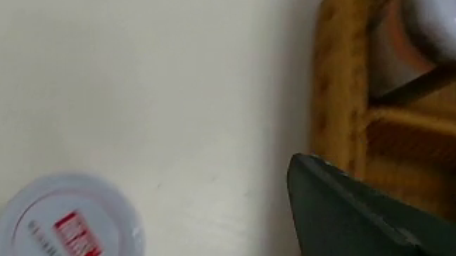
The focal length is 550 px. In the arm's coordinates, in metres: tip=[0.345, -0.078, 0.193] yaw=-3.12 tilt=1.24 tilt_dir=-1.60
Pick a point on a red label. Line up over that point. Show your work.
Red label: at (71, 228)
Spot straight below the gripper: (108, 217)
Gap right in the image ≈ -0.015 m
Gap up in the image ≈ -0.006 m
Image right, in the arm's axes = (cos(yaw), sin(yaw)) = (cos(-3.12), sin(-3.12)) = (-1.000, -0.022)
Image up, in the arm's axes = (-sin(yaw), cos(yaw)) = (0.022, -1.000)
Move = gap right * image right + gap up * image up = -0.015 * (-1.000, -0.022) + (-0.006) * (0.022, -1.000) = (0.015, 0.006) m
New position = tip + move = (0.345, -0.078) + (0.015, 0.006) = (0.360, -0.072) m
Length of the move = sqrt(0.015^2 + 0.006^2) = 0.016 m
Lined up to begin with (within 0.02 m)? 0.016 < 0.02, so yes
